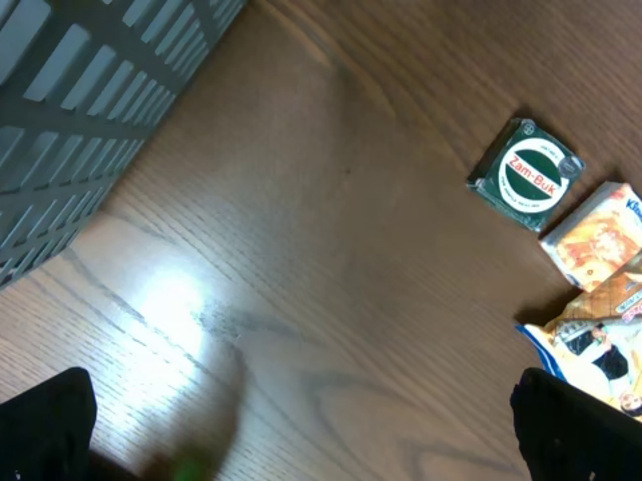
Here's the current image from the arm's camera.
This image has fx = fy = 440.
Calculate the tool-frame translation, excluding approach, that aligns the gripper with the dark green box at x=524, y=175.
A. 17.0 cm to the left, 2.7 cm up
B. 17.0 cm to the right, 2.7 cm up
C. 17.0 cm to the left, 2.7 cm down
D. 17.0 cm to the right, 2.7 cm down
D
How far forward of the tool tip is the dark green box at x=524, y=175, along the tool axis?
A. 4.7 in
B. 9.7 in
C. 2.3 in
B
